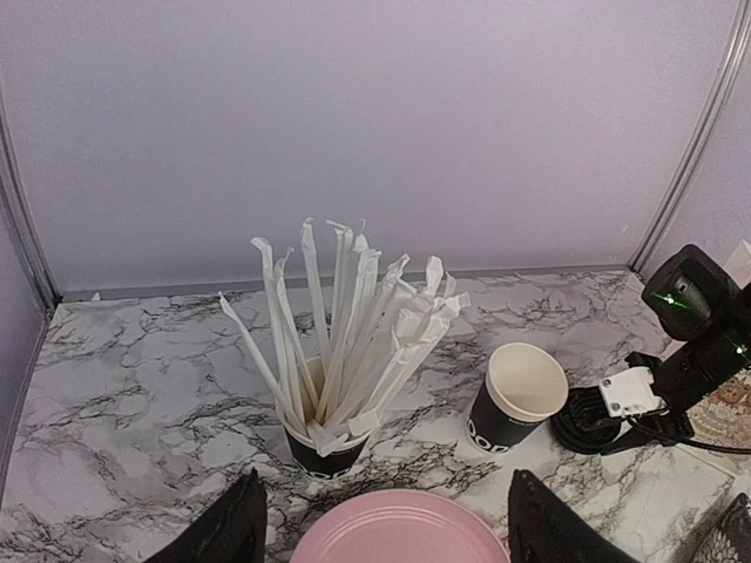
(1) Tell me the sideways offset of the pink plate at (397, 524) relative to the end effector. Use centimeters.
Solution: 1.2 right
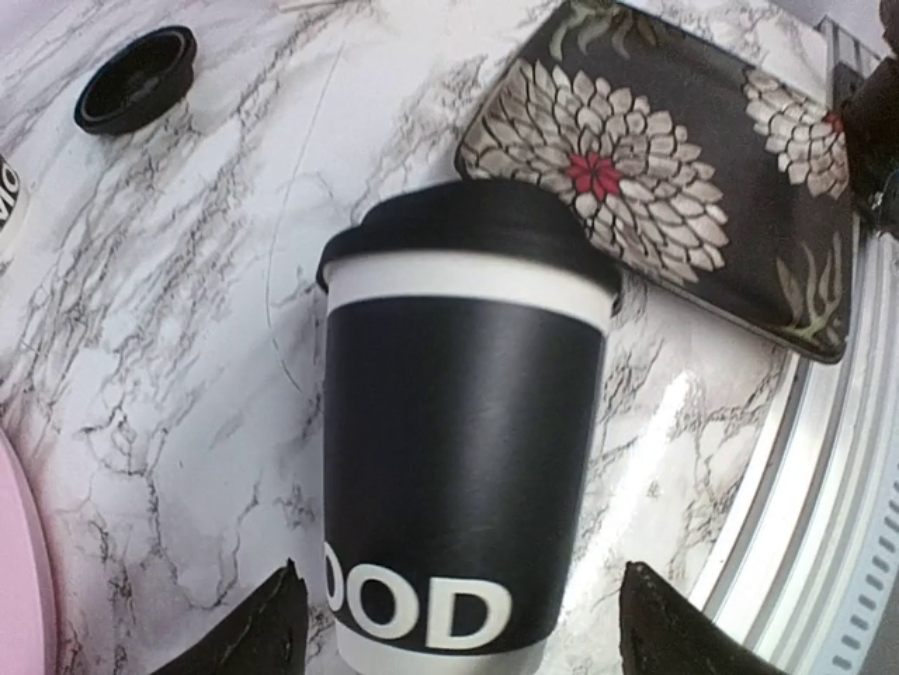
(2) Tell me the sideways offset of the black lid at (148, 76) relative to the end effector. Use centimeters.
Solution: 20.2 left
